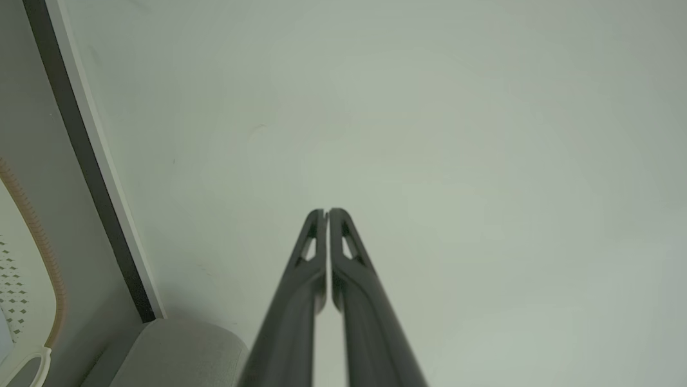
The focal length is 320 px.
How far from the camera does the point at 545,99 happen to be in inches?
23.19

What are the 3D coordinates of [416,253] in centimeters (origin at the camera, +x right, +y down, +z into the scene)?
(17.0, 14.1, 76.0)

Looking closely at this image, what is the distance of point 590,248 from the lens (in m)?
0.748

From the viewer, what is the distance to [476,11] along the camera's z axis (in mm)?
520

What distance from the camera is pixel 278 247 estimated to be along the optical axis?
2.411 feet

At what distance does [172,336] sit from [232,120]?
1.596ft

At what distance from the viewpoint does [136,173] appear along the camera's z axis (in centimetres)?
62.7

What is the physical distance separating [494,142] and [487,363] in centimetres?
69.3

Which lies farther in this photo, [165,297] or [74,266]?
[165,297]

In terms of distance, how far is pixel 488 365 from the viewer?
37.58 inches

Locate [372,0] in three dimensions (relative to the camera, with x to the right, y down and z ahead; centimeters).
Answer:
(4.6, -30.8, 50.4)

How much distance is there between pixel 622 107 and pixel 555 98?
12.8 cm

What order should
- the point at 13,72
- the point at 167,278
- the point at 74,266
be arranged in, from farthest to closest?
the point at 167,278, the point at 74,266, the point at 13,72

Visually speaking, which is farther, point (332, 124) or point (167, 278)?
point (167, 278)

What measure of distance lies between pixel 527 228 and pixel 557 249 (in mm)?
102

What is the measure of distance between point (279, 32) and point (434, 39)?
26.0cm

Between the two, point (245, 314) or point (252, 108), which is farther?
point (245, 314)

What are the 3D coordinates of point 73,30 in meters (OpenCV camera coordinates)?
(-0.464, -0.281, 0.492)

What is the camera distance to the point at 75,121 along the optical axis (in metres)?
0.559

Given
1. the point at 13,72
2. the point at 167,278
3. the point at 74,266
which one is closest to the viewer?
the point at 13,72

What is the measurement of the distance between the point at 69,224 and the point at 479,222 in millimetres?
858

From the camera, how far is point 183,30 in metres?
0.505

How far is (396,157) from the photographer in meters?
0.639
